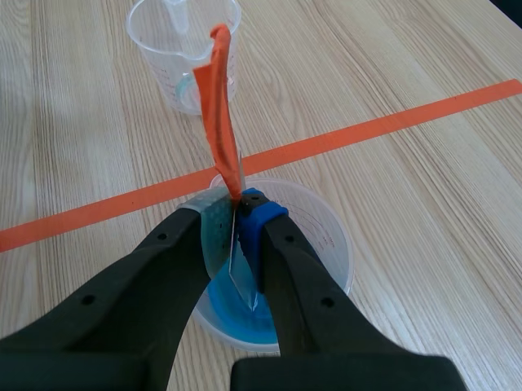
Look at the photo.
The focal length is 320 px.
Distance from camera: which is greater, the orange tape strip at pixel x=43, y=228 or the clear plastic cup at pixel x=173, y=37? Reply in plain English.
The clear plastic cup is more distant.

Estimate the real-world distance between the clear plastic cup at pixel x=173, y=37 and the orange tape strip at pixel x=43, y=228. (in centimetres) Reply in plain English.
Just about 22.5 centimetres.

